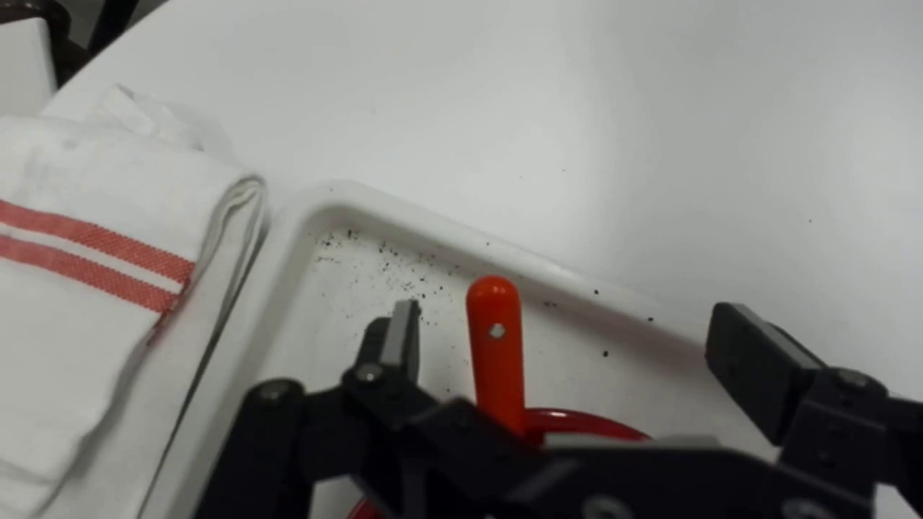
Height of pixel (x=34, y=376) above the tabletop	6.5 centimeters
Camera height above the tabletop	25.9 centimeters
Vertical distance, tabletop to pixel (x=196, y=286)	4.6 centimeters
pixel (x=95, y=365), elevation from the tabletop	6.4 centimeters
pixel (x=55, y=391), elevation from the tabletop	6.6 centimeters
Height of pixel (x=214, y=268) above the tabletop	4.3 centimeters
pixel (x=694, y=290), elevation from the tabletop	0.0 centimeters
